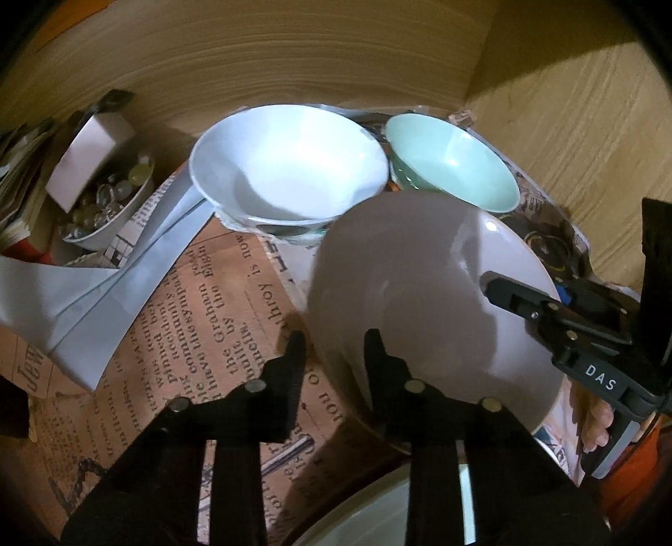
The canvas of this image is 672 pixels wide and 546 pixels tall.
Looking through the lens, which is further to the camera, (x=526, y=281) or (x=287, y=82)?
(x=287, y=82)

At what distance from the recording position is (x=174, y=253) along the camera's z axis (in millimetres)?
161

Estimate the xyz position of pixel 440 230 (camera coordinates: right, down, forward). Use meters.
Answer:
(0.071, -0.027, 0.163)

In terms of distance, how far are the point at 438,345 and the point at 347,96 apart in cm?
26.6

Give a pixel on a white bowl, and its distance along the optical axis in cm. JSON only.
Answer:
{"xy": [290, 168], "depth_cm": 21.3}

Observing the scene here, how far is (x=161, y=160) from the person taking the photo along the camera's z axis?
18.8 cm

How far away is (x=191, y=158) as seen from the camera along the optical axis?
0.145m

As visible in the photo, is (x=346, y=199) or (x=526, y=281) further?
(x=346, y=199)

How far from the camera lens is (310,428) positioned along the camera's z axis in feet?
0.387

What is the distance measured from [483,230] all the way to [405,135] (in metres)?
0.134

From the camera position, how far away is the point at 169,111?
16.7 centimetres

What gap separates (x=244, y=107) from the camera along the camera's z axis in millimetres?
200

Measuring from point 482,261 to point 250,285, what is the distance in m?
0.160

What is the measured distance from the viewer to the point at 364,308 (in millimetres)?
148

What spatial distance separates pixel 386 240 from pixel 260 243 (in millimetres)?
88

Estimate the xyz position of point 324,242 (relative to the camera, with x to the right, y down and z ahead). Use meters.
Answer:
(-0.005, -0.013, 0.125)

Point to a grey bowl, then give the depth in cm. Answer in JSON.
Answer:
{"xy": [420, 286], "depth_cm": 16.8}

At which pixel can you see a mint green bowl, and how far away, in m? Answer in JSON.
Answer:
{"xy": [454, 164], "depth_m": 0.255}

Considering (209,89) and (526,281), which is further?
(209,89)

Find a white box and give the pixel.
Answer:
(90, 158)

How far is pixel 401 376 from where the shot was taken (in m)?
0.082
